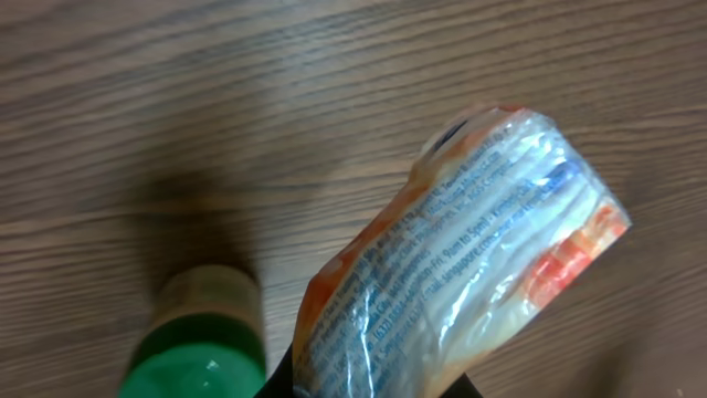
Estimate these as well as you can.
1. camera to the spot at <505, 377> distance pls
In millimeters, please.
Roughly 336 mm.
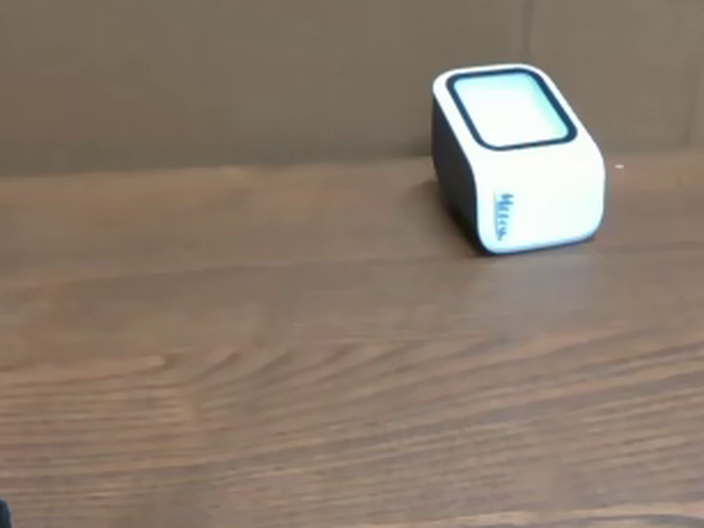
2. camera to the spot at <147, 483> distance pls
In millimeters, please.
Roughly 327 mm.
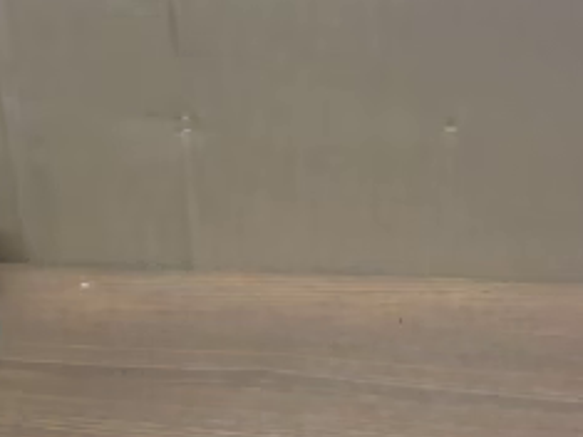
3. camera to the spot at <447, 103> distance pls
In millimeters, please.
Roughly 587 mm.
